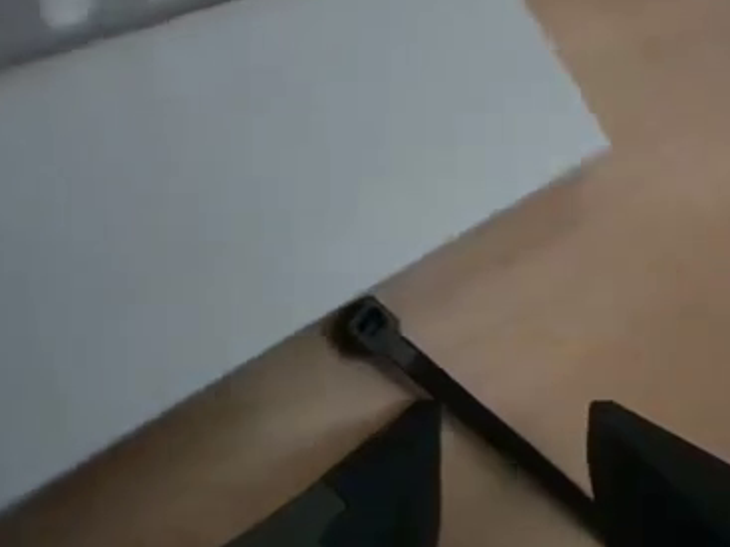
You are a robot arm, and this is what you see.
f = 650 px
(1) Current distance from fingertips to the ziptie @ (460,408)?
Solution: approx 11 mm
